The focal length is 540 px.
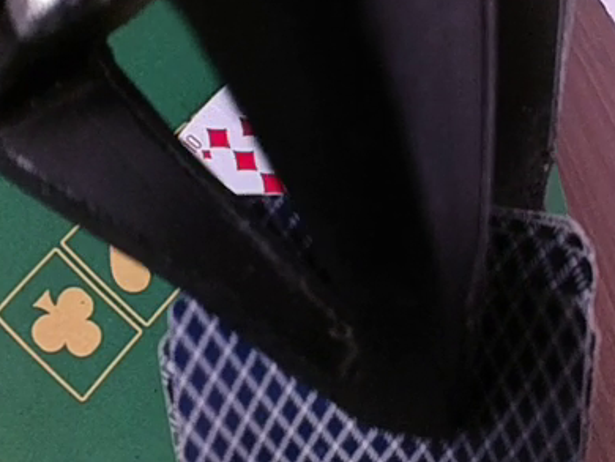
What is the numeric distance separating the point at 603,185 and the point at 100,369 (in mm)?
358

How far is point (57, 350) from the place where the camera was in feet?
0.708

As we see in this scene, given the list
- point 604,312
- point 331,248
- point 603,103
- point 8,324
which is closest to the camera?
point 331,248

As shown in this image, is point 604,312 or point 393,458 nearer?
point 393,458

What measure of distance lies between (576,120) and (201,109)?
28.2cm

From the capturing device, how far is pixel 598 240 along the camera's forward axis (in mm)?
343

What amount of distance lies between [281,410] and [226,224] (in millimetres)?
23

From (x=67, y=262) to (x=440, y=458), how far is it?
208mm

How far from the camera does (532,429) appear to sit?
0.186 ft

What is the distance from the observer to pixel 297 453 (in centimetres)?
6.3

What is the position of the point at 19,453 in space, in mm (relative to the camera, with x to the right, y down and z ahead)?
(-126, 97, 198)

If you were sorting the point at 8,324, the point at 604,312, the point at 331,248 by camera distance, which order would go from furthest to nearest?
the point at 604,312
the point at 8,324
the point at 331,248

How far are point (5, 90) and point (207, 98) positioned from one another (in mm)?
232

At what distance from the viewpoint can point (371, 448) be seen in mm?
63

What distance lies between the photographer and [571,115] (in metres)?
0.370

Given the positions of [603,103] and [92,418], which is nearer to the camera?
[92,418]

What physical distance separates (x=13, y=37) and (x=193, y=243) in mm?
29

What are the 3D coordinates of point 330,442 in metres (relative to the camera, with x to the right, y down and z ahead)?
(0.002, 0.026, 0.063)

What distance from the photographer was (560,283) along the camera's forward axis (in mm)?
56

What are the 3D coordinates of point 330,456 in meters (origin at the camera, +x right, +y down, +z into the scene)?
(0.002, 0.028, 0.063)

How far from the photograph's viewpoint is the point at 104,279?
0.231 meters

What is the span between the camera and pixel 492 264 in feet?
0.199
